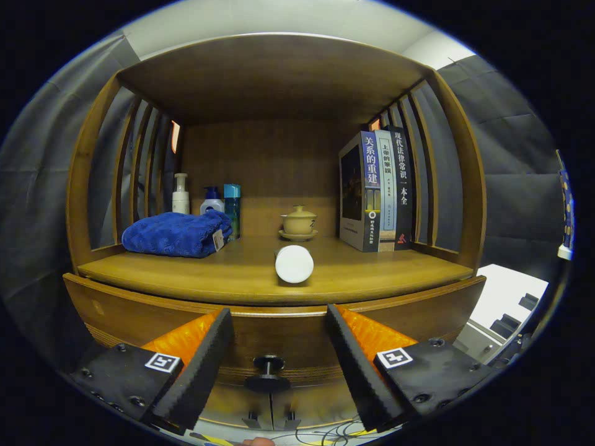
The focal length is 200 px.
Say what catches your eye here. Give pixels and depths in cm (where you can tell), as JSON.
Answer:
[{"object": "plush blue folded towel", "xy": [175, 233], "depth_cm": 26.8}, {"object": "polished wooden counter", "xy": [372, 279], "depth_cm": 20.7}, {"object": "small dark round drawer knob", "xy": [267, 371]}, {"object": "smooth white cylinder", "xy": [294, 264], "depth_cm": 18.9}, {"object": "saucer", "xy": [298, 237], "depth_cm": 44.6}]

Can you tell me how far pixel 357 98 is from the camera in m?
0.367

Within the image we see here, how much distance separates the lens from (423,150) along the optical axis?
30.9 cm

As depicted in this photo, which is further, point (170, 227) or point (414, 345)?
point (170, 227)

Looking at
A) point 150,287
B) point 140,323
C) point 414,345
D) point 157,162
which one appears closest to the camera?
point 414,345

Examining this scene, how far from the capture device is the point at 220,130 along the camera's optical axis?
485 mm

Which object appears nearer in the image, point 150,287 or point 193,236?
point 150,287

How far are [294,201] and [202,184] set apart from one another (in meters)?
0.259

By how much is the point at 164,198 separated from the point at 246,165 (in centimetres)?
24.1

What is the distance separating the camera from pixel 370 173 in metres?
0.332

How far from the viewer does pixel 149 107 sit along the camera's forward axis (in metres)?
0.275

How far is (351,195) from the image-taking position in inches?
16.51

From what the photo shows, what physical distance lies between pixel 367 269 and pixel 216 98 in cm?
49.6

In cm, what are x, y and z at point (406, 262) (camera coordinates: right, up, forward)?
(16.5, -6.6, 26.4)

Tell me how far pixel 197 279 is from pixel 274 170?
1.335 feet

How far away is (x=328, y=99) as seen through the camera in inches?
15.16

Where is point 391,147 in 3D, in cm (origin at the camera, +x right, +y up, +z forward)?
(18.4, 16.5, 32.7)

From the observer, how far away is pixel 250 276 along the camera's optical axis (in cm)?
21.3
